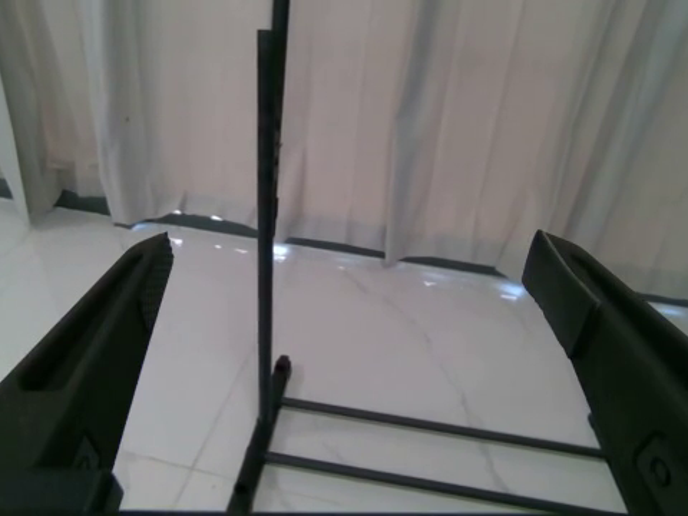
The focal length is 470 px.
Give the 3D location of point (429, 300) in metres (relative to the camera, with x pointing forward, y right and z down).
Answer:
(1.420, 0.256, 0.128)

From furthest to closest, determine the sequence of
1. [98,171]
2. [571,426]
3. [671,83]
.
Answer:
1. [98,171]
2. [671,83]
3. [571,426]

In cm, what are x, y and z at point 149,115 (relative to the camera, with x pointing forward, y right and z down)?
(146.5, -63.0, -46.4)

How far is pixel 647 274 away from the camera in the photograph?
1.50m

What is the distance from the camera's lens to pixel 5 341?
1052mm

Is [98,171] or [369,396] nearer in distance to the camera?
[369,396]

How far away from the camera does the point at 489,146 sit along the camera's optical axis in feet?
4.64

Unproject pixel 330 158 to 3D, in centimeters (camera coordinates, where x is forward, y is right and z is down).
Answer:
(149.0, -4.4, -31.9)

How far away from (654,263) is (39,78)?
204.0cm

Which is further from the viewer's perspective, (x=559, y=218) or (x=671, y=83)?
(x=559, y=218)

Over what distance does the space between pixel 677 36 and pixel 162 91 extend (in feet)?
4.56

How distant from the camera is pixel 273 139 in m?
0.55

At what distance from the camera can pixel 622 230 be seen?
1.45m

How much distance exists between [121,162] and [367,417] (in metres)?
1.13

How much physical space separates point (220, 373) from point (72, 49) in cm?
112.2

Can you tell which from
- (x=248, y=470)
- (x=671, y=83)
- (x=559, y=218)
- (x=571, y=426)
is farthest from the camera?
(x=559, y=218)

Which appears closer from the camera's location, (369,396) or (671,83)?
(369,396)

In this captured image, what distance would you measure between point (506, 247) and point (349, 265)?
19.97 inches

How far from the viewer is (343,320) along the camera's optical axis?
1289 mm

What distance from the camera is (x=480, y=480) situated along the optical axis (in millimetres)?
898

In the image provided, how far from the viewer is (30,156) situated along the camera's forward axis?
149.6 cm

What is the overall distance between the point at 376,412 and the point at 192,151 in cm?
104.2

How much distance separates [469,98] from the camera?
135.3 cm
